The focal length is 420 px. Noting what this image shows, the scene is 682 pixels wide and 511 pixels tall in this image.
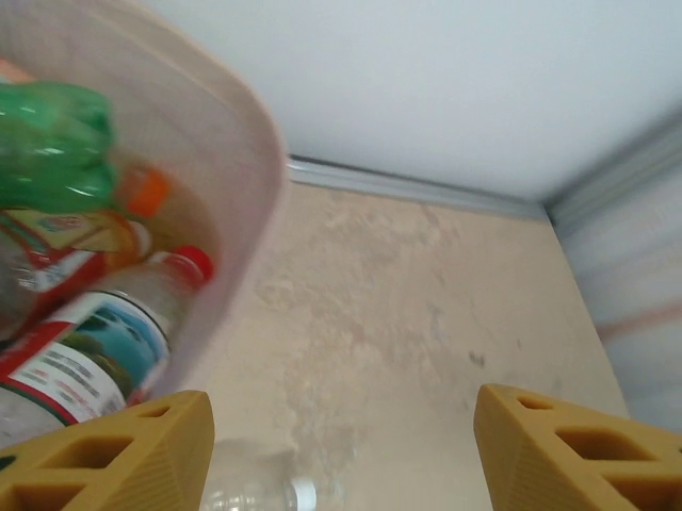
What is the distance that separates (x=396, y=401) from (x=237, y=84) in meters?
0.424

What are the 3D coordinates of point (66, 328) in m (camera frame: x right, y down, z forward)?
(-0.125, 0.035, 0.191)

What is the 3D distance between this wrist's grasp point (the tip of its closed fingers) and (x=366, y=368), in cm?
44.3

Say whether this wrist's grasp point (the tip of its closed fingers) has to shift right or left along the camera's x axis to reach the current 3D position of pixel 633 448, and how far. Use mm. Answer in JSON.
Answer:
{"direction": "right", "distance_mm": 46}

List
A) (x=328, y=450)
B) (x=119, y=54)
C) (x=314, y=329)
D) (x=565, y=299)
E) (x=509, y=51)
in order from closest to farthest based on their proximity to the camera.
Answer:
(x=119, y=54) → (x=328, y=450) → (x=314, y=329) → (x=509, y=51) → (x=565, y=299)

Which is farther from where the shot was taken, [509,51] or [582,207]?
[582,207]

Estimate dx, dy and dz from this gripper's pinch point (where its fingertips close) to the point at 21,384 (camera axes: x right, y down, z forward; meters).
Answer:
(-0.125, 0.018, 0.069)

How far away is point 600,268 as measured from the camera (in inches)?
32.96

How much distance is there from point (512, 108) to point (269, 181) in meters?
0.585

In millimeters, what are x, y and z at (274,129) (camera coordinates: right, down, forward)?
(-33, -65, 220)

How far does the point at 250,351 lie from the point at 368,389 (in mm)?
152

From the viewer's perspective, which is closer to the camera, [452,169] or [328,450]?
[328,450]

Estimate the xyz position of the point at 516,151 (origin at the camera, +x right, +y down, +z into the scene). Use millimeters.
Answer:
(338, -190, 777)

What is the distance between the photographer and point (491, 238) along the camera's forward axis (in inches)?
29.71

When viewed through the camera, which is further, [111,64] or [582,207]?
[582,207]

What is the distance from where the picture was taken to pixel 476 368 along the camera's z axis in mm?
600

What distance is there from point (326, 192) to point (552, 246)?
50.1 cm

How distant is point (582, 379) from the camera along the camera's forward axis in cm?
69.2

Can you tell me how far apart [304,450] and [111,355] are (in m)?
0.307

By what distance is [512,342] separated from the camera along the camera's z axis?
65.7cm

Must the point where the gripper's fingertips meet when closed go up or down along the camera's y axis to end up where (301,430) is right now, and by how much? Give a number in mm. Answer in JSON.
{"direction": "down", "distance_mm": 160}

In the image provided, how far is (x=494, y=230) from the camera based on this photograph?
77.0 cm

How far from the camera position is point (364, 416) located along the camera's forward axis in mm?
491

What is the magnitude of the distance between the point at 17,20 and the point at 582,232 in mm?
958

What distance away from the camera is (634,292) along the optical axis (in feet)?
2.552

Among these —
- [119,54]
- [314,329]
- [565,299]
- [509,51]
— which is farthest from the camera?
[565,299]

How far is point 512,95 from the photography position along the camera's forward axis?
64.4 centimetres
